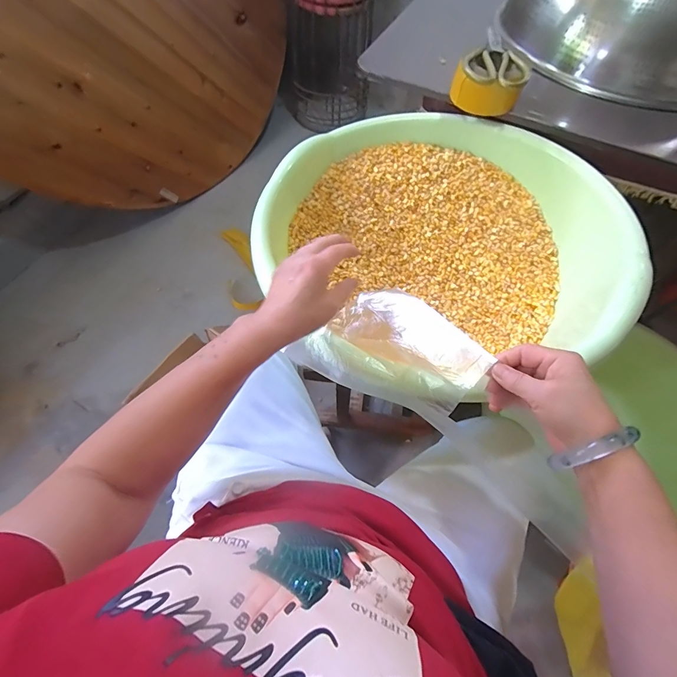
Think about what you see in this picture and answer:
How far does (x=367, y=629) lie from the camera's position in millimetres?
197

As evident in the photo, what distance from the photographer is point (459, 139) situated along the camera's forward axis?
687 millimetres

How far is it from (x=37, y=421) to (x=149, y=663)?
3.683 ft

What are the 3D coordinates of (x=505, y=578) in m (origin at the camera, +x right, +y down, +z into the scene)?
(0.197, 0.283, 0.415)

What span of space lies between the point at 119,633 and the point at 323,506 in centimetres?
19.6

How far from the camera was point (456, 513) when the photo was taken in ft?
1.403

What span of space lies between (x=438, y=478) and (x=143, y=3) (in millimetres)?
1428

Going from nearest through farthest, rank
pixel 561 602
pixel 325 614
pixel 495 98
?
pixel 325 614 < pixel 561 602 < pixel 495 98

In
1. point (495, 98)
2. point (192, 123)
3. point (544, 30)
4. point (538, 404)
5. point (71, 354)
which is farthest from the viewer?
point (192, 123)

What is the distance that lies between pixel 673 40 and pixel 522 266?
0.515 m

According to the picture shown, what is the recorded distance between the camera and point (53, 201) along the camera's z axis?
3.813 feet

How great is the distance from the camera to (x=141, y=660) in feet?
0.504

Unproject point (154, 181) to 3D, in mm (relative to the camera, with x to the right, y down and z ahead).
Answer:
(-642, -548, 1232)

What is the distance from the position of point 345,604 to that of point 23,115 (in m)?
1.398

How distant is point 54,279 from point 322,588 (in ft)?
4.862

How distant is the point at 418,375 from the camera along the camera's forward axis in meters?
0.404

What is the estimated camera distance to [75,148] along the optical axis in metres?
1.051

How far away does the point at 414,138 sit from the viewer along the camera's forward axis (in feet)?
2.278

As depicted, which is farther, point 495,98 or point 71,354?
point 71,354

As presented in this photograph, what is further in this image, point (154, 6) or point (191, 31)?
point (191, 31)

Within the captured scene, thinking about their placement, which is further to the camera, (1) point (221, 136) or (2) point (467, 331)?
(1) point (221, 136)

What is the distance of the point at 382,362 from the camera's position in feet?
1.375

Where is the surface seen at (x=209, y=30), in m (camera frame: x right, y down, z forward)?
(-0.428, -1.018, 1.166)
